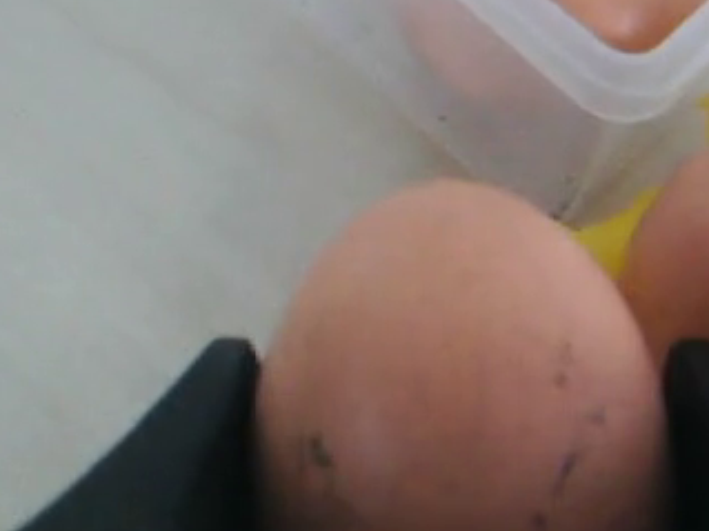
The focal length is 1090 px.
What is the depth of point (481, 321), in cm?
9.5
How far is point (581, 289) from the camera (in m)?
0.101
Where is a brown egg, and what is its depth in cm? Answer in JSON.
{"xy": [465, 478], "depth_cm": 8.8}
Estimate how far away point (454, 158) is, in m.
0.208
